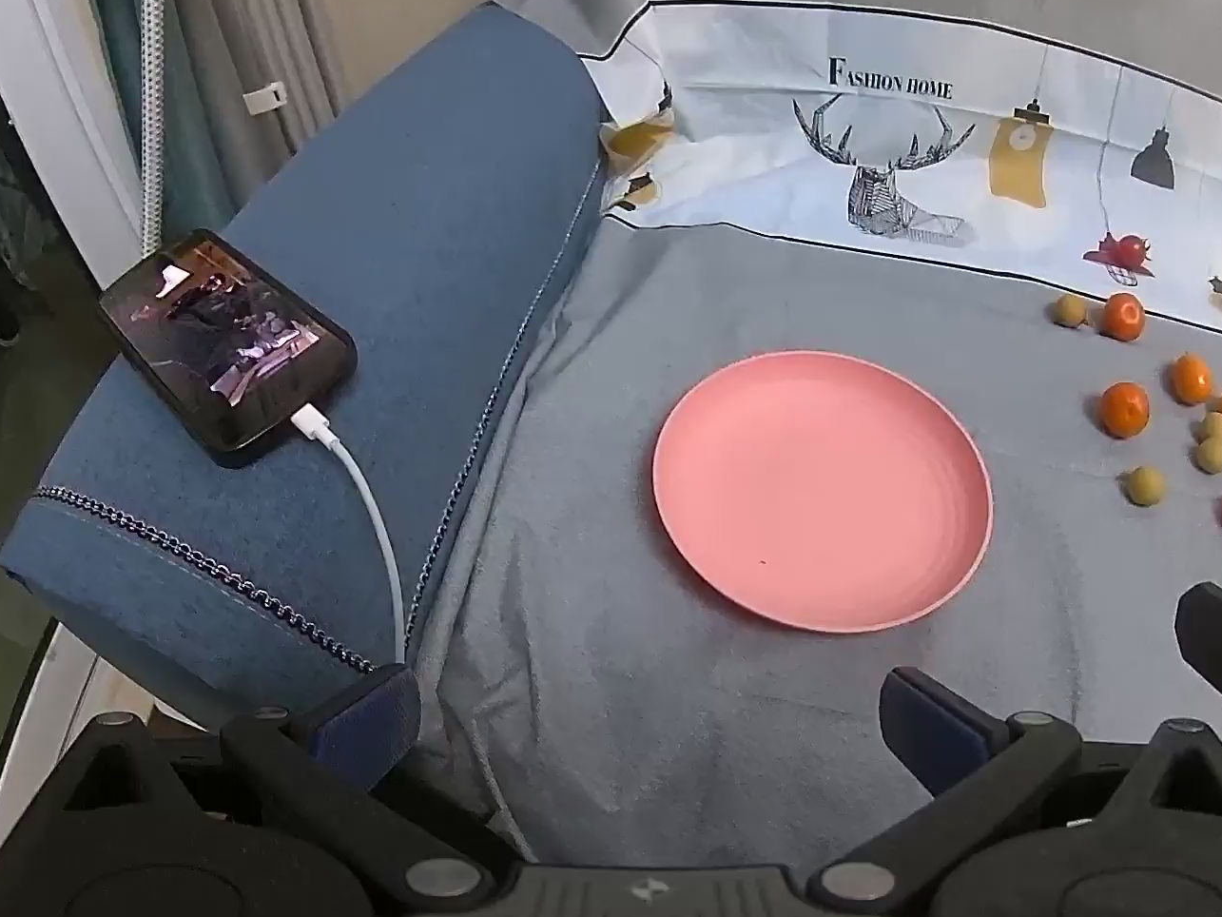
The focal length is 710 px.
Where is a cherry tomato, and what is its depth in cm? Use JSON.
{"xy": [1125, 403], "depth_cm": 42.3}
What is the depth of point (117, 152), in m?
0.689
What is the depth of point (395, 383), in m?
0.319
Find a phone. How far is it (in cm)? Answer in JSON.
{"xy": [222, 339], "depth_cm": 27.0}
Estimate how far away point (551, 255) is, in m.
0.503
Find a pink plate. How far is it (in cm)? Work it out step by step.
Pixel: (818, 485)
Edge pixels: (662, 430), (984, 554)
Size in pixels = √((984 - 662)² + (554 - 430)²) = 345 px
Real size ≈ 20.1 cm
Distance = focal length × real size / size in pixels = 710 × 20.1 / 345 = 41.4 cm
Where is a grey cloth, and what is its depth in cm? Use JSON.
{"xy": [628, 721], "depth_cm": 33.9}
